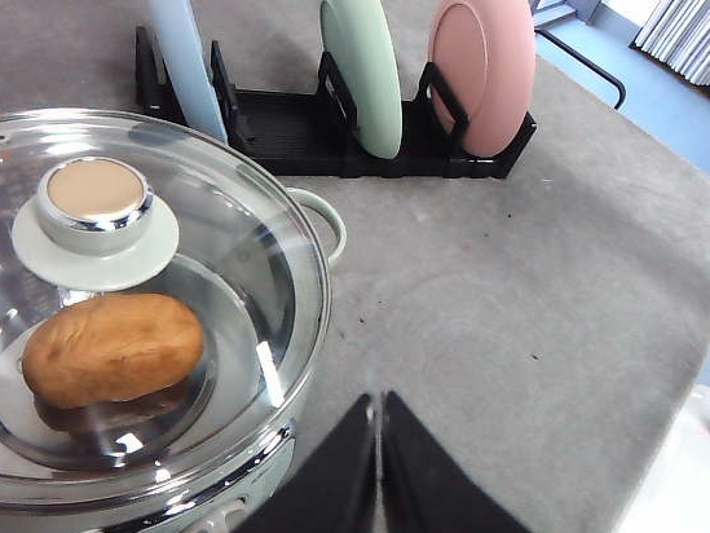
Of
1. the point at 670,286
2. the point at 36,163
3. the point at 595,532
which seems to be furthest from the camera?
the point at 670,286

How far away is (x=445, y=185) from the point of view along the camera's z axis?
0.68 meters

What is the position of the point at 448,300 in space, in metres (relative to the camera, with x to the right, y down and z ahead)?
(0.089, 0.033, 0.557)

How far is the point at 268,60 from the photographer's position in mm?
739

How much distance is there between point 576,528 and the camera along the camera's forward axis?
439 mm

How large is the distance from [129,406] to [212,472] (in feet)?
0.43

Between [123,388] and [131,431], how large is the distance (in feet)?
0.13

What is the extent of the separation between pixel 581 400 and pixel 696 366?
164mm

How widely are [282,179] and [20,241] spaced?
0.35 m

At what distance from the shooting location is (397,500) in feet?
0.28

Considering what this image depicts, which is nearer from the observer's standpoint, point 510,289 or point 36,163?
point 36,163

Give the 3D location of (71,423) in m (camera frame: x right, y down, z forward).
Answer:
(-0.169, 0.094, 0.362)

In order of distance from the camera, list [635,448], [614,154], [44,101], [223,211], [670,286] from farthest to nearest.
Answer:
[614,154], [670,286], [44,101], [635,448], [223,211]

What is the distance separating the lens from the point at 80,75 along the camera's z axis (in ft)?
2.04

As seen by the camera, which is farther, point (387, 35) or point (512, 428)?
point (387, 35)

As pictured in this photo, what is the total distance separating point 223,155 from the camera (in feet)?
1.29

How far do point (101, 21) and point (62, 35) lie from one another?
5.4 cm

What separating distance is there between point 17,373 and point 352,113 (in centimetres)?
36.8

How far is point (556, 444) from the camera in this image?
0.48 m

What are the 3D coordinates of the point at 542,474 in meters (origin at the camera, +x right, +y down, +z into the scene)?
(0.149, 0.165, 0.462)

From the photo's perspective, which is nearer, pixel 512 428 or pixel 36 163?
pixel 36 163

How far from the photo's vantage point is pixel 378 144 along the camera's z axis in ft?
1.97

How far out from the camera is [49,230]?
0.27 meters
